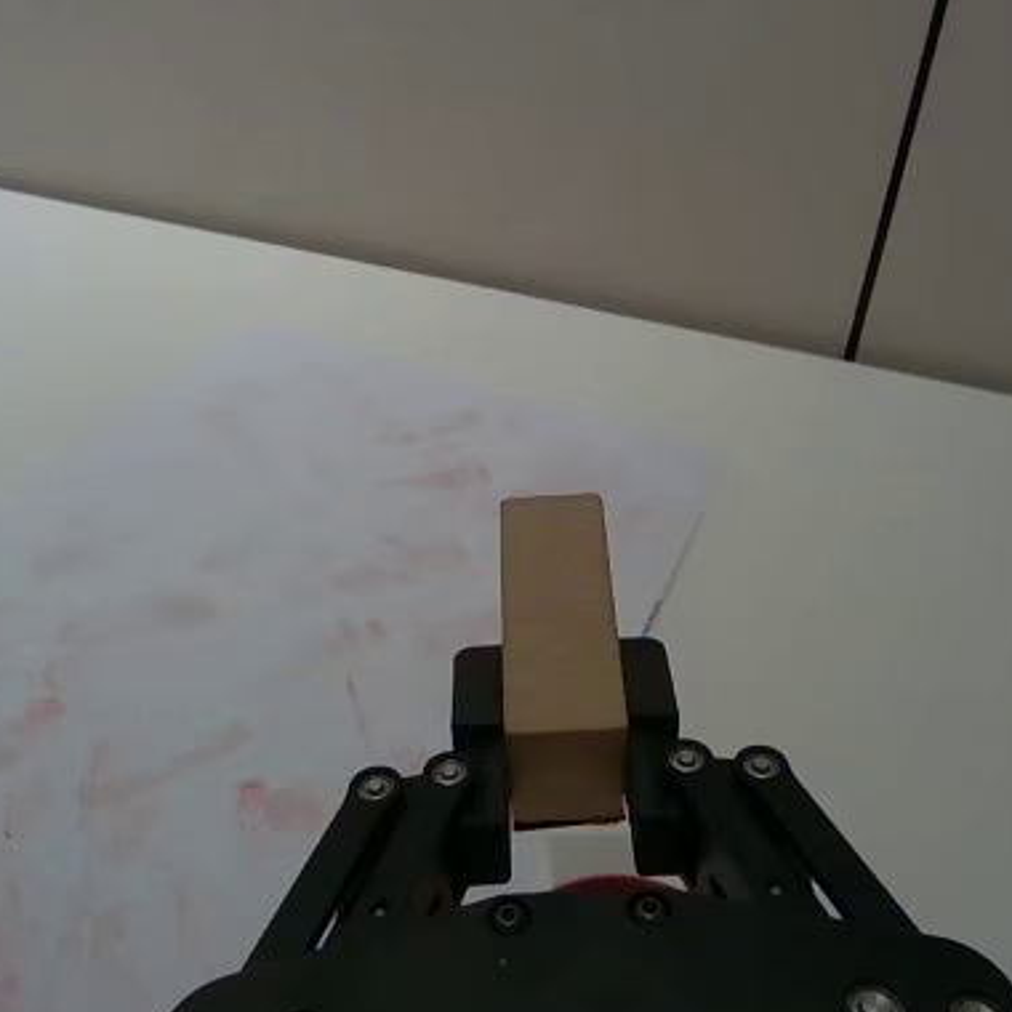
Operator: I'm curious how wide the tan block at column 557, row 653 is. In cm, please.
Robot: Approximately 1.8 centimeters.
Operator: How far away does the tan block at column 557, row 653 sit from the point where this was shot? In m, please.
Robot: Approximately 0.153 meters.
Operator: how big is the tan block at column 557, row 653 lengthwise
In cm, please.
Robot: Approximately 5.0 centimeters.
